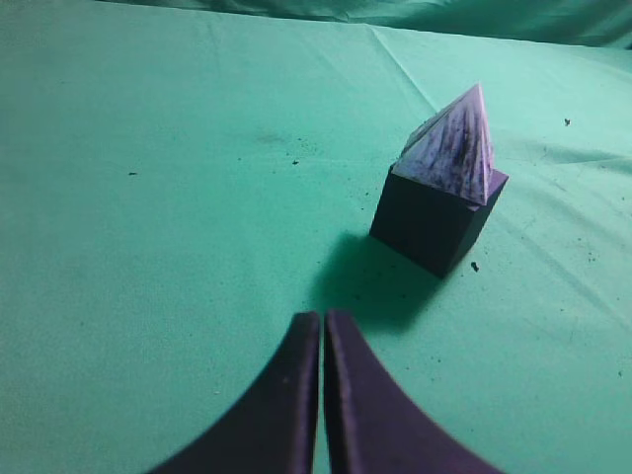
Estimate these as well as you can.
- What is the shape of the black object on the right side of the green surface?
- Like a cube
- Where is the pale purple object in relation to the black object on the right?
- On top of it
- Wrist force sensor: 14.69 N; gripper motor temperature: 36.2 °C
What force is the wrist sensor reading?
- 14.69 N
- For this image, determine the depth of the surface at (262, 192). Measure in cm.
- 33.4cm
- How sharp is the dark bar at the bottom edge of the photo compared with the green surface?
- The dark bar is blurry, while much of the green surface is in sharper focus.
